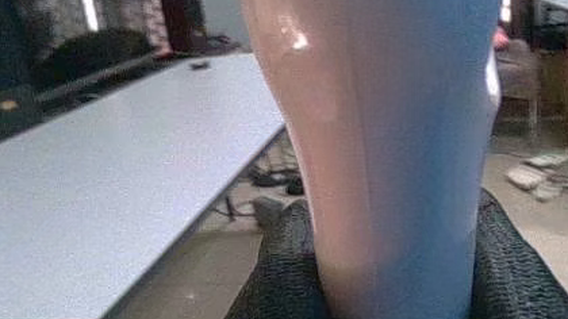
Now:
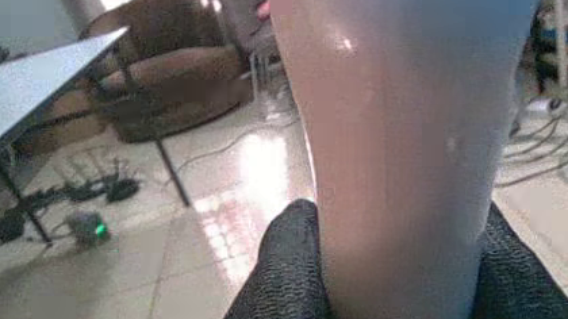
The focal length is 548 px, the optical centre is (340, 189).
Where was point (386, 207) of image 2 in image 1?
moved
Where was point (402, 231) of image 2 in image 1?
moved
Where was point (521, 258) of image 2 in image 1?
on the gripper
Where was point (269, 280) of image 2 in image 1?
on the gripper
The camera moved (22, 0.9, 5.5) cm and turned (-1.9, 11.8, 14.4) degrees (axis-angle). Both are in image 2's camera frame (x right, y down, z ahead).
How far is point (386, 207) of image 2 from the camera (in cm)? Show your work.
Same point in image 1: it moved, so can't triangulate
Estimated depth: about 5.9 cm
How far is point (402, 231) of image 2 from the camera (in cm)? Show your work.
Same point in image 1: it moved, so can't triangulate
Estimated depth: about 5.9 cm
